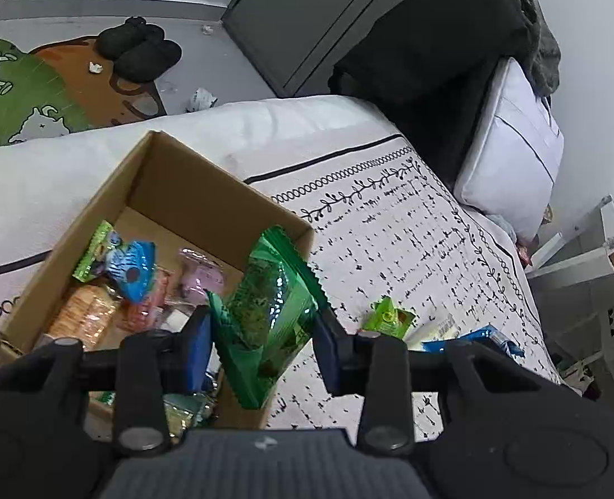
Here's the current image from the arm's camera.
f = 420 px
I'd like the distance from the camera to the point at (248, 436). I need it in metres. It's 0.063 m away.
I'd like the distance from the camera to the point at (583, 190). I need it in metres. It's 0.929 m away.
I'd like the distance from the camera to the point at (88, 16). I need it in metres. It's 1.077 m away.
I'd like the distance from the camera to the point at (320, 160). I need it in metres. It's 0.548 m away.
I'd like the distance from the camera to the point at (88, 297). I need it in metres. It's 0.269 m away.
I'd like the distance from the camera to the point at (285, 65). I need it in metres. It's 1.409 m away.
